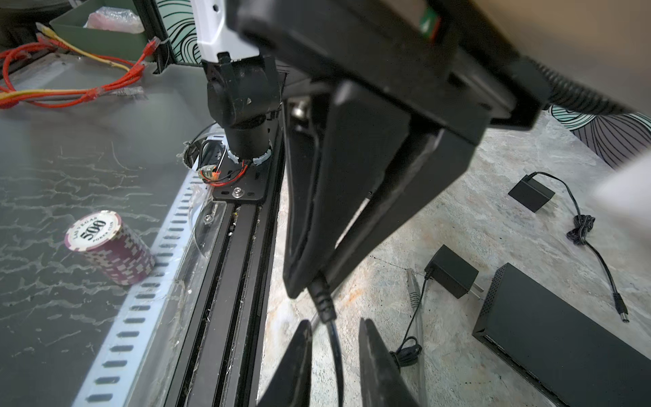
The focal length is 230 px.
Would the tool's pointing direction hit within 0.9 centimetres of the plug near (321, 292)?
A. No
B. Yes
A

